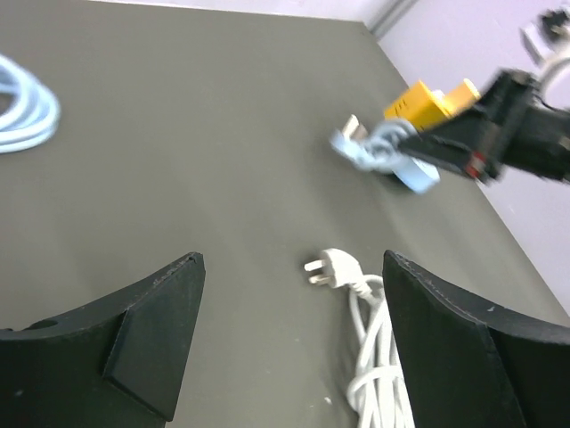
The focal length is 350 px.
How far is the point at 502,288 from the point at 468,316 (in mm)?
524

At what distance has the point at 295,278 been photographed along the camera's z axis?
0.31m

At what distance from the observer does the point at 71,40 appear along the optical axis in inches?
11.05

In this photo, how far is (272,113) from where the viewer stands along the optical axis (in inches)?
15.22

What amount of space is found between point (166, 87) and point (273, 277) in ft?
0.65

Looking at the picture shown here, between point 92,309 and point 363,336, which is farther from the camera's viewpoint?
point 363,336

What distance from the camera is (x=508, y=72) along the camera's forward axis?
0.31m

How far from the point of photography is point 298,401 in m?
0.26

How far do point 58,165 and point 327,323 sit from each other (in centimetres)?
24.0

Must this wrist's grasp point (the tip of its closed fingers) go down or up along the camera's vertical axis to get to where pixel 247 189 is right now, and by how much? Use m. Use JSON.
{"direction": "up", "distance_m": 0.042}

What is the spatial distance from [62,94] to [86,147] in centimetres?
4.8

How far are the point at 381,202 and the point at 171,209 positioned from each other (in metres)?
0.26

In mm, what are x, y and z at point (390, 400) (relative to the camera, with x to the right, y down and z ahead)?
(77, 142, 264)

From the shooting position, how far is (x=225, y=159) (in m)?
0.32

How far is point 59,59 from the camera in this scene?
0.27 meters

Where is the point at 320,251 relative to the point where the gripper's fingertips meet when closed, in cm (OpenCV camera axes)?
(2.9, 1.7, 18.8)

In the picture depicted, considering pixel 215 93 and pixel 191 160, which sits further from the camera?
pixel 215 93

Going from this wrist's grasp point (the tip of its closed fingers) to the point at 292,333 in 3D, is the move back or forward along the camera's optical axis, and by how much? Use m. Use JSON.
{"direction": "forward", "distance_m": 0.131}

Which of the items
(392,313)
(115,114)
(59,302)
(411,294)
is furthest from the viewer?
(115,114)

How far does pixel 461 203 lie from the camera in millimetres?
561

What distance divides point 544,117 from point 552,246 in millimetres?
445

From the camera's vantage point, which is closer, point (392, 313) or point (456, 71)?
point (392, 313)

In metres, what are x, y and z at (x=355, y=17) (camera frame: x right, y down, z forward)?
(0.120, -0.358, 0.627)

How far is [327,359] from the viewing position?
0.29 meters

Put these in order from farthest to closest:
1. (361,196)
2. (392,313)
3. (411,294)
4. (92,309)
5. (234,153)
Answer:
(361,196) > (234,153) > (392,313) > (411,294) > (92,309)

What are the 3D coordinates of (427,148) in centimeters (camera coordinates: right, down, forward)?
(14.0, -6.7, 35.4)

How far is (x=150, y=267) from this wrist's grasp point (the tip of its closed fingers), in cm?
13.4
